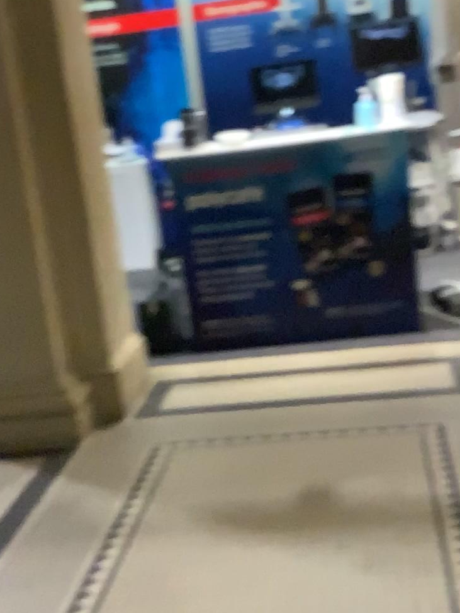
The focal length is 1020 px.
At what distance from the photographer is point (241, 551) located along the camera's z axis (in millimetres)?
3228

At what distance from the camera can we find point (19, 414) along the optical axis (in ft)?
14.9

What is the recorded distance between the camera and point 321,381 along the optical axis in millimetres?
4666

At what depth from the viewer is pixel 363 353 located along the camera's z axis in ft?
15.6

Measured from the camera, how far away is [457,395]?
4.40 meters

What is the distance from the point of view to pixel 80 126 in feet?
14.8

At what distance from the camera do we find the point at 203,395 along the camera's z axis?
15.5ft

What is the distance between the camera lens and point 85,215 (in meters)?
4.59

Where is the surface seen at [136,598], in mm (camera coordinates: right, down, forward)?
(-275, 865, 3009)

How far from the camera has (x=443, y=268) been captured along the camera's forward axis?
4583 mm

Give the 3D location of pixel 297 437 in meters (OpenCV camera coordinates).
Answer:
(0.28, 0.54, 4.16)

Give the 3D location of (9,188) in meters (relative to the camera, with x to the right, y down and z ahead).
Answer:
(-0.96, -0.51, 4.42)
